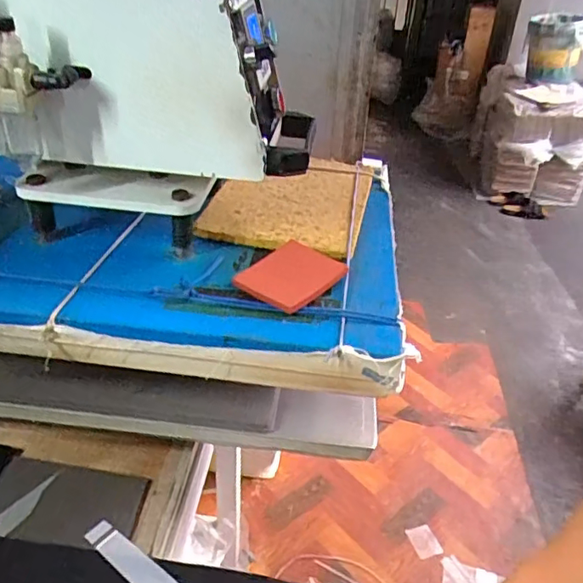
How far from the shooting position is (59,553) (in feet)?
1.441

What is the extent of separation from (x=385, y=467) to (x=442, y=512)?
199 millimetres

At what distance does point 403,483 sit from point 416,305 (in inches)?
39.31

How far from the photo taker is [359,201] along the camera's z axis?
684mm

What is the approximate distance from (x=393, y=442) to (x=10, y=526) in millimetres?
1362

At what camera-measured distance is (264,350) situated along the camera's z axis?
47.9 cm

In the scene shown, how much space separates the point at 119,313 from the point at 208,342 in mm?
87

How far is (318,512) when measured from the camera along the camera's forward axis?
1499 millimetres

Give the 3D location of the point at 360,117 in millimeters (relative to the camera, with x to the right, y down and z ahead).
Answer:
(191, -479, 1493)

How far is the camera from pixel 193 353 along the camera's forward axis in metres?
0.489

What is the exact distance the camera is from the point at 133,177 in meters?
0.549

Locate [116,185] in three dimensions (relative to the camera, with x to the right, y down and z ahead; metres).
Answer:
(-0.178, -0.107, 0.551)

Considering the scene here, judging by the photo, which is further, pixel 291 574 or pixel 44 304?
pixel 291 574

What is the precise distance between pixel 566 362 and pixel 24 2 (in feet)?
7.404

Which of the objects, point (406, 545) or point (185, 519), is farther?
point (406, 545)

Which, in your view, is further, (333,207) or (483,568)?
(483,568)

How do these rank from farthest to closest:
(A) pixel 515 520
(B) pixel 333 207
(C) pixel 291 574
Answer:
(A) pixel 515 520 > (C) pixel 291 574 > (B) pixel 333 207

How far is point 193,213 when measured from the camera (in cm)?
54.4

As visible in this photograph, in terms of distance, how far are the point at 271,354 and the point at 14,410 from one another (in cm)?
30.6

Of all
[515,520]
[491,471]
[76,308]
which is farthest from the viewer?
[491,471]

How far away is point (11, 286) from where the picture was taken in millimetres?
518

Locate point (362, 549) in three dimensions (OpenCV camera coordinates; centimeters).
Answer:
(18.2, 66.2, 142.2)

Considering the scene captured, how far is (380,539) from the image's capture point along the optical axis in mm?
1452
